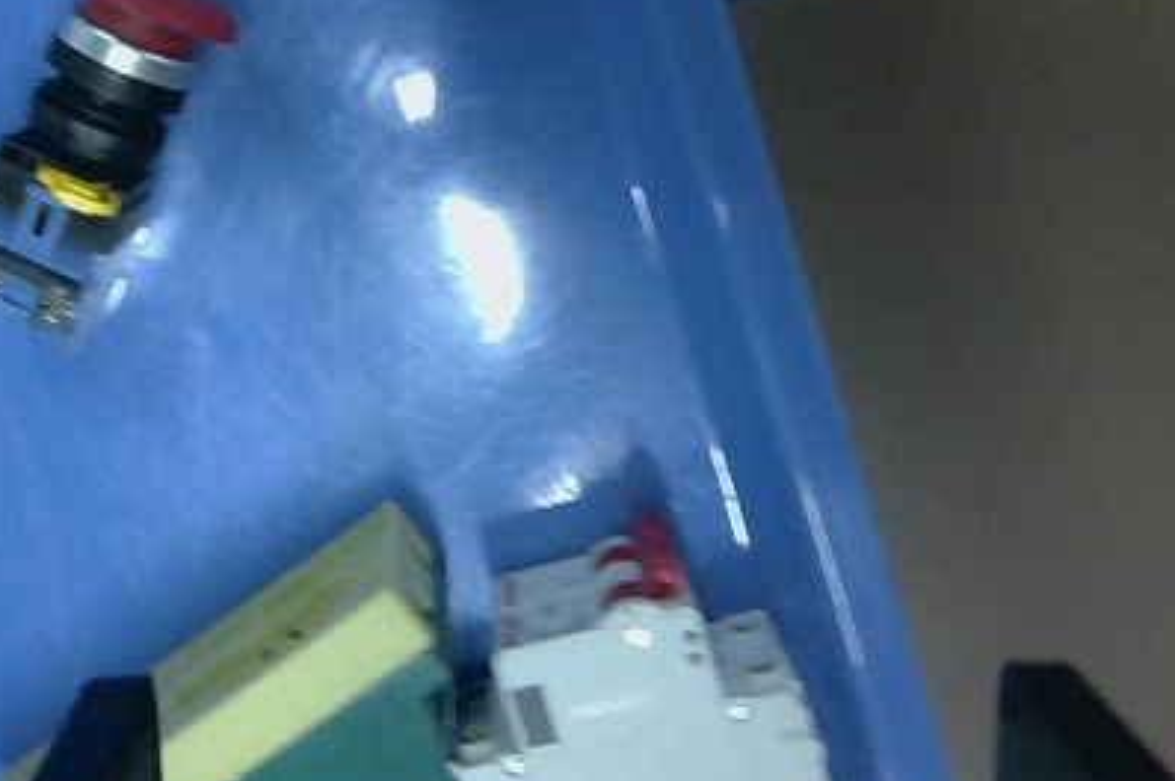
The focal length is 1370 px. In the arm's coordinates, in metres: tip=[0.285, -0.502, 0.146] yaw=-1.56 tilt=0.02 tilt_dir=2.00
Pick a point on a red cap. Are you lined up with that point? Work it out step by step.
Red cap: pixel (146, 10)
Where the gripper would land: (533, 384)
Gap right in the picture ≈ -0.074 m
Gap up in the picture ≈ 0.085 m
Picture right, in the arm's axes = (cos(yaw), sin(yaw)) = (cos(-1.56), sin(-1.56)) = (0.011, -1.000)
Picture up, in the arm's axes = (-sin(yaw), cos(yaw)) = (1.000, 0.011)
Move = gap right * picture right + gap up * picture up = -0.074 * (0.011, -1.000) + 0.085 * (1.000, 0.011) = (0.084, 0.075) m
Target = tip + move = (0.285, -0.502) + (0.084, 0.075) = (0.369, -0.427) m
Distance to move = sqrt(0.084^2 + 0.075^2) = 0.113 m
Lined up (within 0.02 m)? 0.113 >= 0.02, so no
